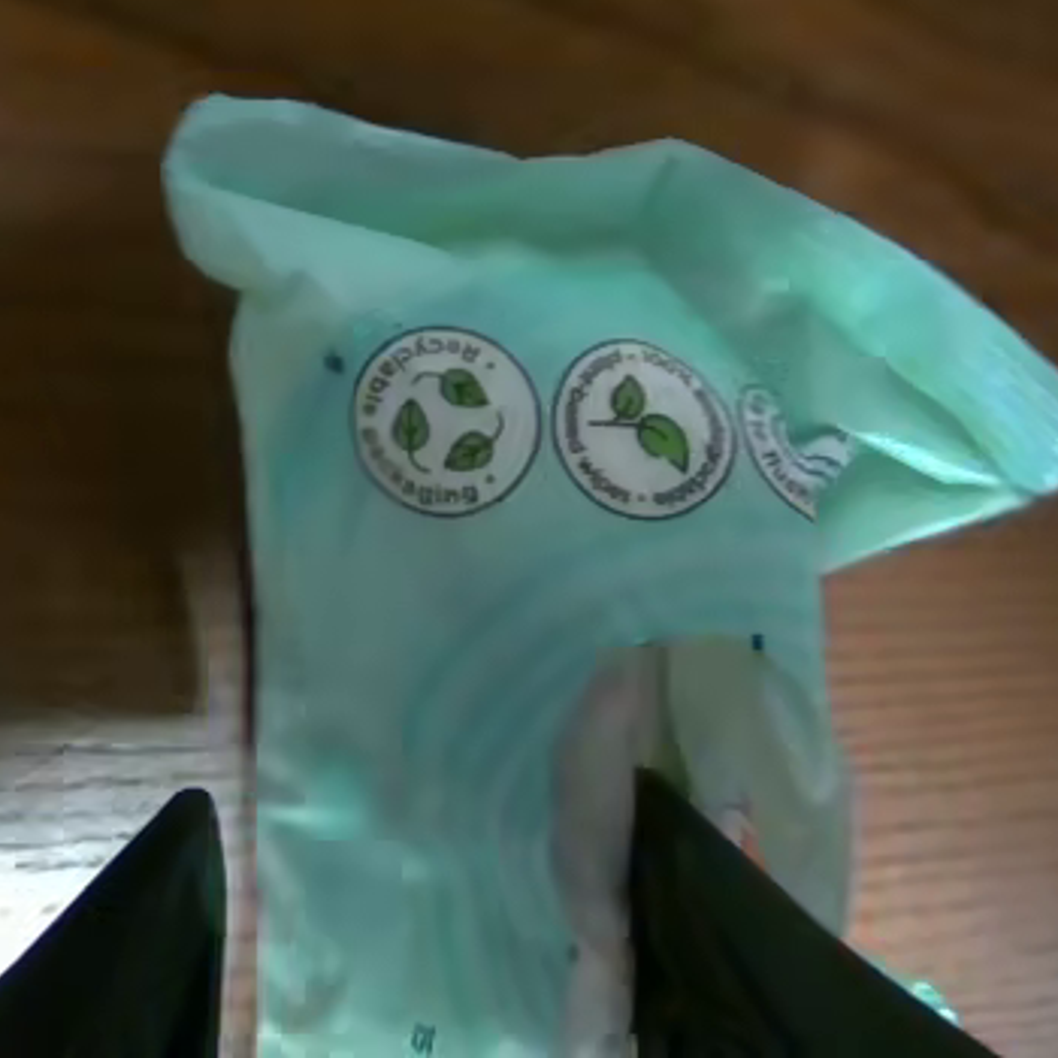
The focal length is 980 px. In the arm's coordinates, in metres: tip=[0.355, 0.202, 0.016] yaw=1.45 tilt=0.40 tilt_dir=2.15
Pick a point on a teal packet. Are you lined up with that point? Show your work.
Teal packet: pixel (621, 394)
Spot straight below the gripper: (391, 870)
Gap right in the picture ≈ 0.020 m
Gap up in the picture ≈ 0.046 m
Picture right, in the arm's axes = (cos(yaw), sin(yaw)) = (cos(1.45), sin(1.45)) = (0.121, 0.993)
Picture up, in the arm's axes = (-sin(yaw), cos(yaw)) = (-0.993, 0.121)
Move = gap right * picture right + gap up * picture up = 0.020 * (0.121, 0.993) + 0.046 * (-0.993, 0.121) = (-0.043, 0.025) m
Goal = tip + move = (0.355, 0.202) + (-0.043, 0.025) = (0.312, 0.227) m
Length of the move = sqrt((-0.043)^2 + 0.025^2) = 0.050 m
Lined up (within 0.02 m)? 0.050 >= 0.02, so no
